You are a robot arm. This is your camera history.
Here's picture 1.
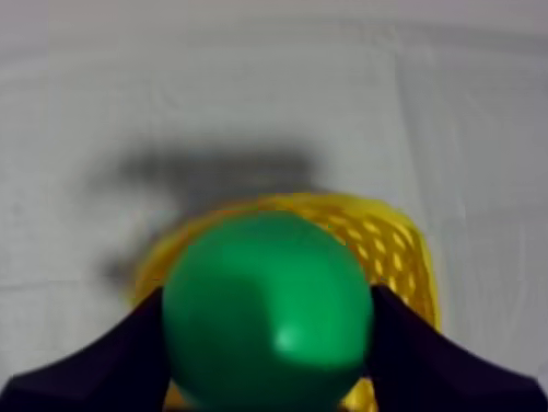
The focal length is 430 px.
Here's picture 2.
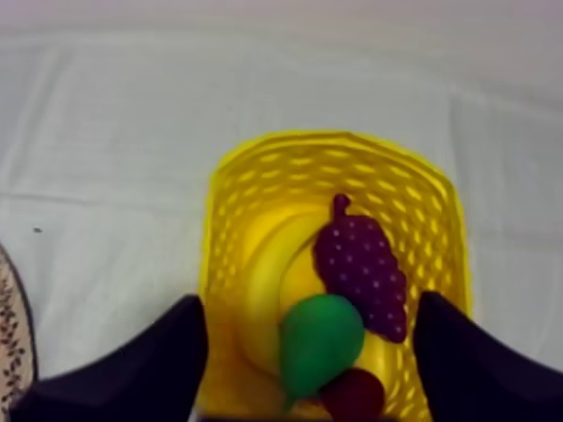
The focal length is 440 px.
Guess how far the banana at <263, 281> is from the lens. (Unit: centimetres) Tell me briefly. I'd say 35 centimetres.
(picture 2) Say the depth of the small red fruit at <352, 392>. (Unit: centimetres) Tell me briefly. 29 centimetres or so.
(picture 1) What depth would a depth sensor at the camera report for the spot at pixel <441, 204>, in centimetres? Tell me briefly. Its depth is about 38 centimetres.
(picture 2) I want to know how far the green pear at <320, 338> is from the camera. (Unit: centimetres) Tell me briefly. Depth: 29 centimetres.
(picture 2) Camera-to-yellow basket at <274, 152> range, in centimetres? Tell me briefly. Depth: 30 centimetres.
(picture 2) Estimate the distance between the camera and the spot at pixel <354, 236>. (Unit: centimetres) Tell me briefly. 34 centimetres or so.
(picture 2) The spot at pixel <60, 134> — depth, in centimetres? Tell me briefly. Depth: 40 centimetres.
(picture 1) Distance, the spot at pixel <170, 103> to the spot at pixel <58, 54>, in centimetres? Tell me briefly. Roughly 12 centimetres.
